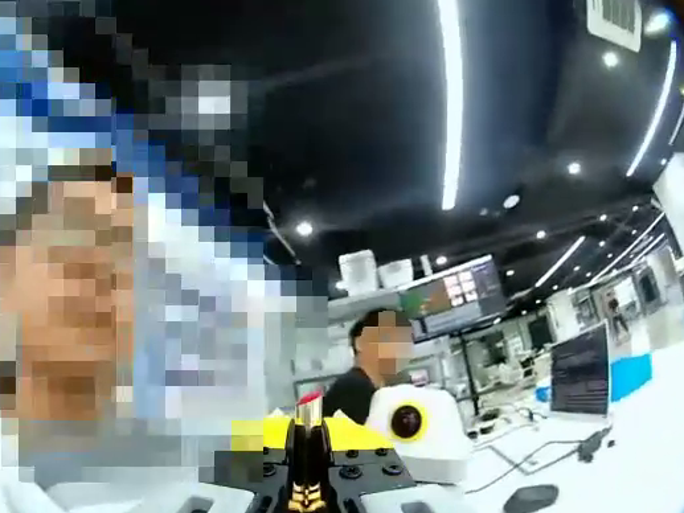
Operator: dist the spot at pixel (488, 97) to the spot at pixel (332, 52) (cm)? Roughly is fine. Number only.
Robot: 138
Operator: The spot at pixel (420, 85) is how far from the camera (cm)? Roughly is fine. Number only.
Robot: 185
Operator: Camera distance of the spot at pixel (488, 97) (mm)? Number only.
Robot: 1919
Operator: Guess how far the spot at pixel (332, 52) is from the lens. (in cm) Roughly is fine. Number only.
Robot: 156
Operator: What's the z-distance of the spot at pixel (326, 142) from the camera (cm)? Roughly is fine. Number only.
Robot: 224
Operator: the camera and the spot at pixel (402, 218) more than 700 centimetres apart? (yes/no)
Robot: no
